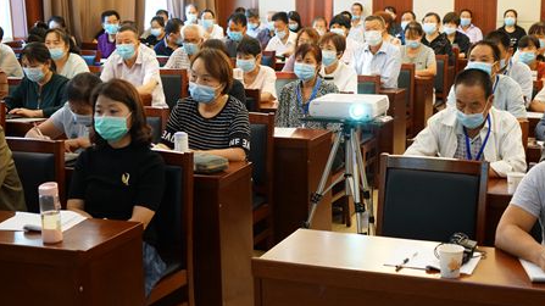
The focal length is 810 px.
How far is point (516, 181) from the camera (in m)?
3.225
